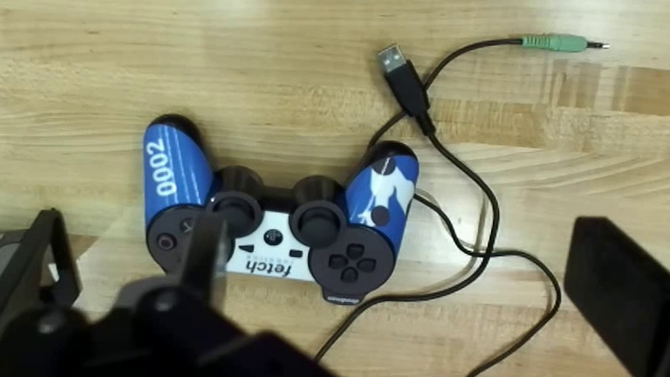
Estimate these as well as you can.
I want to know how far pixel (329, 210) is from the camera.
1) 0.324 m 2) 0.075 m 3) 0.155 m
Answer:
1
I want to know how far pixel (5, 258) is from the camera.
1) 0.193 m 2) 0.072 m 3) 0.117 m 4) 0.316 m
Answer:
4
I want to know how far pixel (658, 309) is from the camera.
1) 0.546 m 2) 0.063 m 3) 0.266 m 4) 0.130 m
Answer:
4
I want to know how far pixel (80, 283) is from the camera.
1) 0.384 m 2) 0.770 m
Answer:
1
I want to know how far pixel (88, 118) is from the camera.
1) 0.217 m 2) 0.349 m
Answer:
2
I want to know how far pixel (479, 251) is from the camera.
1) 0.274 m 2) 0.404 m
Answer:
2
